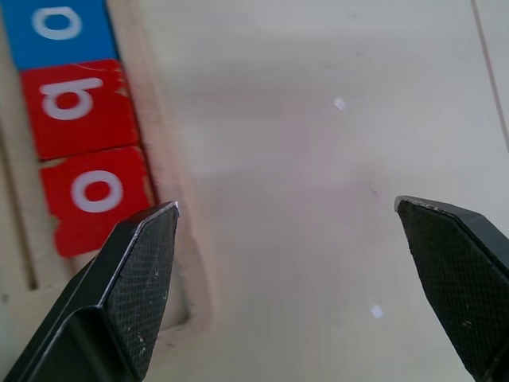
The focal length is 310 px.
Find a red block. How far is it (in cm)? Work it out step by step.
Location: (78, 103)
Endpoints: (72, 64), (88, 151)
Size in pixels = sqrt((88 - 72)^2 + (151 - 64)^2) = 88 px
Physical size ≈ 3.1 cm
Distance from the camera = focal length * physical size / size in pixels = 310 * 3.1 / 88 = 10.9 cm
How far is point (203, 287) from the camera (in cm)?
10.8
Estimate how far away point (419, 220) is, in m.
0.089
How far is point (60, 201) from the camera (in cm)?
9.8
